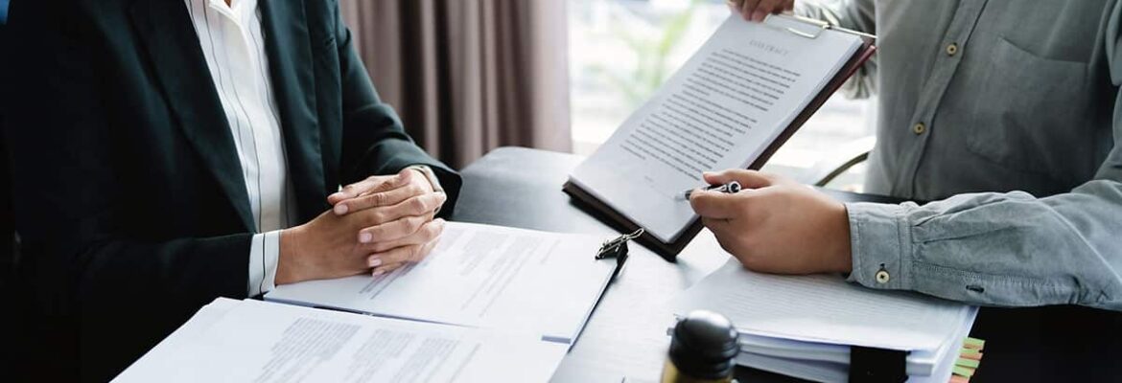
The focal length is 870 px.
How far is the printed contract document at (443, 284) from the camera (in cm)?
94.7
